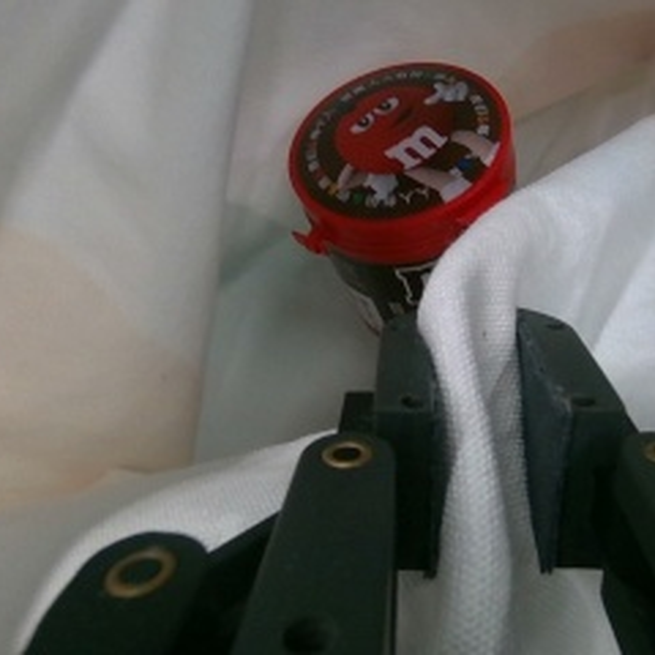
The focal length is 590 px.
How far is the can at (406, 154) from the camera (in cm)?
17.0
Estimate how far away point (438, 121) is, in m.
0.16
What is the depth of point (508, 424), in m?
0.09
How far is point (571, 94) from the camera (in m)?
0.24
